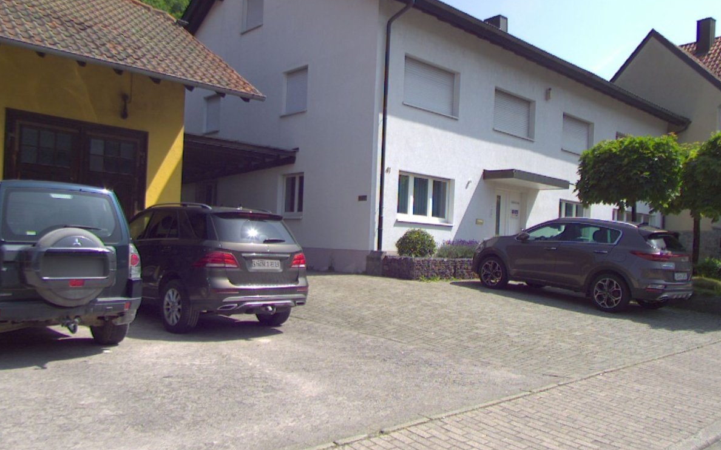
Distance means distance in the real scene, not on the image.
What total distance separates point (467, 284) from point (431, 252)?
6.13ft

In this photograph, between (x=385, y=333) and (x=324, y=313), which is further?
(x=324, y=313)

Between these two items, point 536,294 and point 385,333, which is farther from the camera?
point 536,294

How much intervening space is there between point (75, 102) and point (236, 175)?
24.0 ft

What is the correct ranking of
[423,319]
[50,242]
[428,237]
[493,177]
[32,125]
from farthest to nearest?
[493,177], [428,237], [32,125], [423,319], [50,242]

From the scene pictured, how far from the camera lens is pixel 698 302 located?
12522 millimetres

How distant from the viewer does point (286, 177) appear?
1753 centimetres

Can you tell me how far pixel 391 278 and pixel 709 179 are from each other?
644 centimetres

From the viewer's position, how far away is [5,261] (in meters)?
5.75

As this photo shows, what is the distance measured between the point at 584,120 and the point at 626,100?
10.2 ft

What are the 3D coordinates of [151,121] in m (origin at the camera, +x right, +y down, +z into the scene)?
(-4.62, -2.20, 13.13)

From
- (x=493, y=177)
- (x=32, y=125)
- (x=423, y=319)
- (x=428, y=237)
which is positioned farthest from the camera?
(x=493, y=177)

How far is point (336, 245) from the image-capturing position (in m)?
15.5

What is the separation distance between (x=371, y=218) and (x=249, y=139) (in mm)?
5964

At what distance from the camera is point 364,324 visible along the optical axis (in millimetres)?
9446

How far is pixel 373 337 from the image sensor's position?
27.9 feet

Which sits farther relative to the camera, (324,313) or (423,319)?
(324,313)

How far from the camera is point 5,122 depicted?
36.4 feet

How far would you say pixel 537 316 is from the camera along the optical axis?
1001 cm

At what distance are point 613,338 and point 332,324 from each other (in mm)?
4079

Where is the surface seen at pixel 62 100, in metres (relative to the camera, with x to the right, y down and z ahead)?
(-5.96, -2.40, 11.84)

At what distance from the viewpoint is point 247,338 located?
8032 millimetres

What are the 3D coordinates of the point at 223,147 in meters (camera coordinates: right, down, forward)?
(-3.67, -2.01, 16.01)
